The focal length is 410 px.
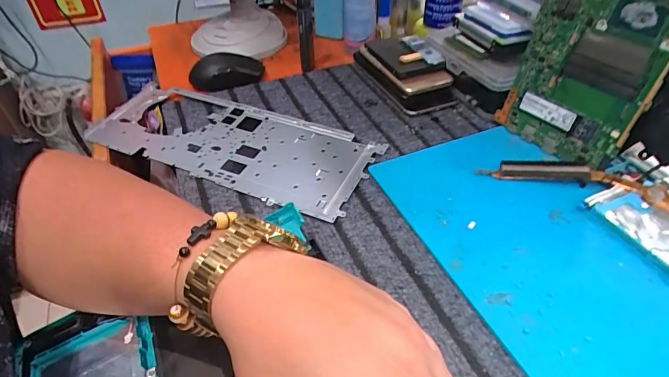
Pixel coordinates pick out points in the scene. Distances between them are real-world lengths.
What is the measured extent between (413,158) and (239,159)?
0.621 ft

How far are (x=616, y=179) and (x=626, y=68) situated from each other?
0.102 meters

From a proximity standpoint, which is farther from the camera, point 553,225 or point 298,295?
point 553,225

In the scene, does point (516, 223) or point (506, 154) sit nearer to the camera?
point (516, 223)

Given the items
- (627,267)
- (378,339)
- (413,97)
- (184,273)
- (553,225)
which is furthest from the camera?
(413,97)

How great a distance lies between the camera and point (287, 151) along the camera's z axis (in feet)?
1.518

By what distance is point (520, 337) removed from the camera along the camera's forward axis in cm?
28.9

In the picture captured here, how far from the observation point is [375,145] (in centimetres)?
45.8

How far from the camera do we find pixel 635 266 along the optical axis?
33.4 centimetres

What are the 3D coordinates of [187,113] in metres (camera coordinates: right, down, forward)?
(-0.193, -0.098, 0.541)

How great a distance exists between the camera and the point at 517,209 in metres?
0.383

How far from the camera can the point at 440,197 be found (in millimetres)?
389

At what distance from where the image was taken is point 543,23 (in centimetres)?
43.0

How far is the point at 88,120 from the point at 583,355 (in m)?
1.474

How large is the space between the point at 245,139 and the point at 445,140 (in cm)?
23.1

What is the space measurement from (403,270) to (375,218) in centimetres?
6.3

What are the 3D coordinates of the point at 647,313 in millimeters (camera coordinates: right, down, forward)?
(231, 92, 303)

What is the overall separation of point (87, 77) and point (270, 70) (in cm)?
99.8

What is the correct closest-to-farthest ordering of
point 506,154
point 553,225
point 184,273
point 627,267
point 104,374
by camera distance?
point 184,273 → point 104,374 → point 627,267 → point 553,225 → point 506,154

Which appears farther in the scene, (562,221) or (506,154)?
(506,154)

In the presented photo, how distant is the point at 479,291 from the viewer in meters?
0.319

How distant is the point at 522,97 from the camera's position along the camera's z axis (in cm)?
45.3

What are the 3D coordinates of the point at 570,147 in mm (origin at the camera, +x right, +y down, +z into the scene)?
(242, -42, 422)
